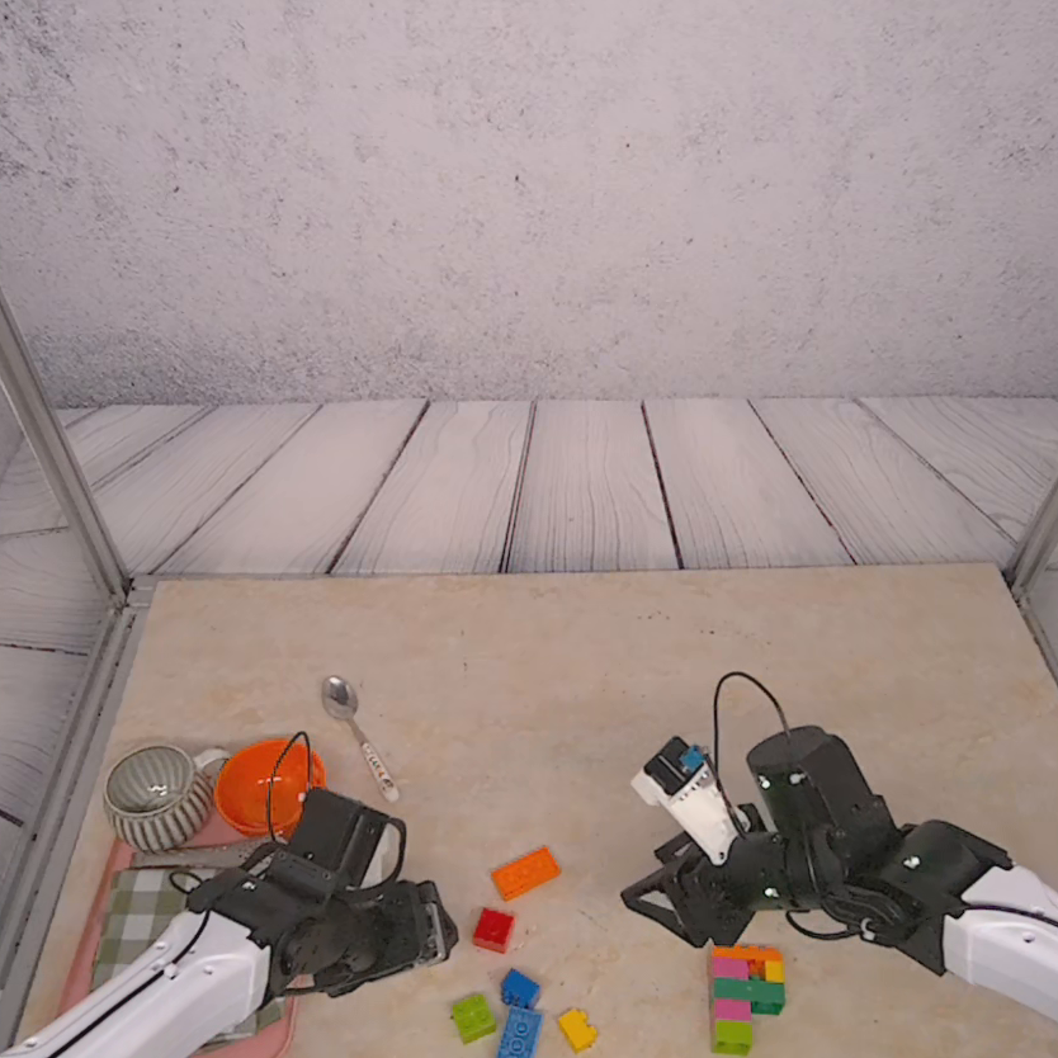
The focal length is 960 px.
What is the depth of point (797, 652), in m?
1.17
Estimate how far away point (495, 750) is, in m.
1.08
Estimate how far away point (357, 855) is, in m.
0.70
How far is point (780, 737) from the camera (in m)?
0.67
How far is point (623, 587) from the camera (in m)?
1.23
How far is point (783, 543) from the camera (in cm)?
124.1
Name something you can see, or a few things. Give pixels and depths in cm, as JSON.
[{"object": "orange long lego brick", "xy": [538, 868], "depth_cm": 96.8}, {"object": "metal spoon", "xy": [339, 693], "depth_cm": 109.5}, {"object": "long blue lego brick", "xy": [520, 1034], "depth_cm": 84.7}, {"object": "lime lego brick", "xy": [475, 1018], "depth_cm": 85.9}, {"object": "yellow lego brick", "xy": [580, 1035], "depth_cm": 85.6}, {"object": "red lego brick", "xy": [494, 929], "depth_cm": 91.3}]
